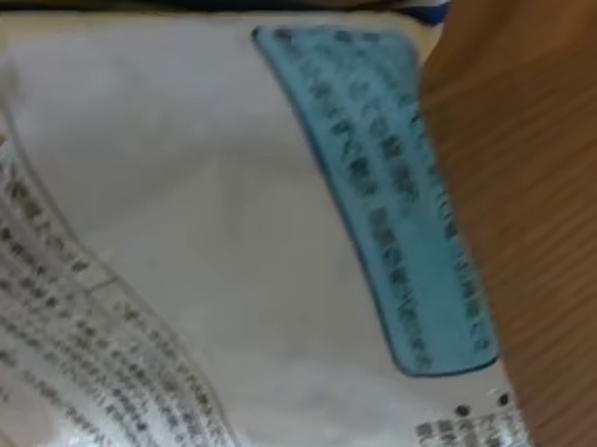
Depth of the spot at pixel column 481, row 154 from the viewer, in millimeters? 177 millimeters.
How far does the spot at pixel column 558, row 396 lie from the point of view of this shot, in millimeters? 188 millimeters.
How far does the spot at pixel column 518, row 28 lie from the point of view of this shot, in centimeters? 17.9 centimeters.
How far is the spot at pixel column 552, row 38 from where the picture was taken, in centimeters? 18.2 centimeters.
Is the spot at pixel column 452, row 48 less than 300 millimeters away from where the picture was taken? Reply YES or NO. YES.
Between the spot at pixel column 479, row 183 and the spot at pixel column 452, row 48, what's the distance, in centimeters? 3.5 centimeters.
